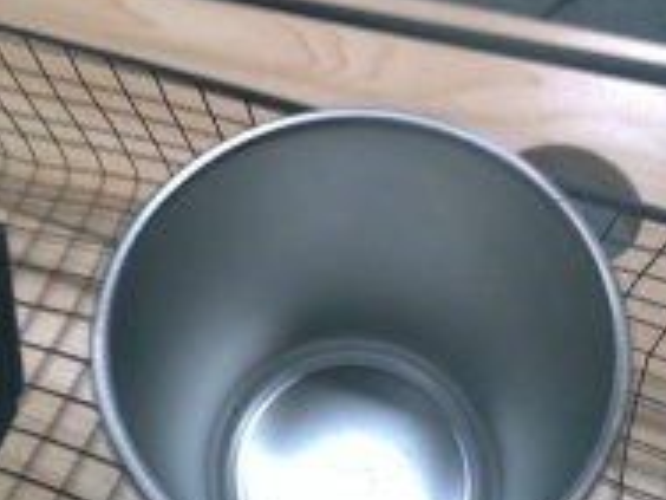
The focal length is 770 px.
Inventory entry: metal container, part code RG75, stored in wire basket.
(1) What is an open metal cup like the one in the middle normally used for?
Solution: It is normally used for holding drinks or small items.
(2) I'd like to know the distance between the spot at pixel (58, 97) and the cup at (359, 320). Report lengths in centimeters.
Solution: 20 cm
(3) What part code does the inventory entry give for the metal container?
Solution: RG75
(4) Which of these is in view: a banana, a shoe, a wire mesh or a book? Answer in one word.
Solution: Mesh
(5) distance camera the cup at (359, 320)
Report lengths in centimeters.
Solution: 14 cm
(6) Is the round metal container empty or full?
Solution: The metal container is empty.
